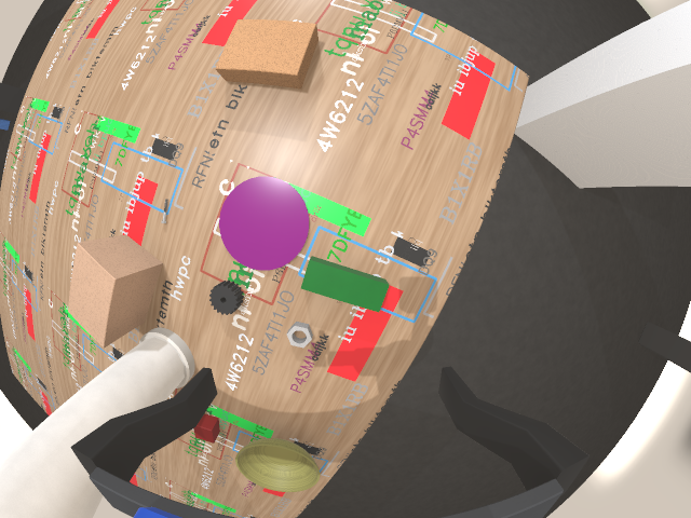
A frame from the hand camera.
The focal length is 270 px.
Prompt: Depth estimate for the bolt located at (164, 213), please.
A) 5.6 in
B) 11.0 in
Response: B) 11.0 in

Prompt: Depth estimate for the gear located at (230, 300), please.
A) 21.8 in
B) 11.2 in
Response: B) 11.2 in

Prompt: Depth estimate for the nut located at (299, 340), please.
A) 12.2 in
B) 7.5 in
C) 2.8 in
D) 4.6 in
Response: A) 12.2 in

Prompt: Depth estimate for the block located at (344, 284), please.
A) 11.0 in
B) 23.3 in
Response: A) 11.0 in

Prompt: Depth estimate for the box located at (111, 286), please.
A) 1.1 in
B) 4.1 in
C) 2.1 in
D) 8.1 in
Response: D) 8.1 in

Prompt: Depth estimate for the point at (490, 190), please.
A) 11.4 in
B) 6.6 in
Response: A) 11.4 in

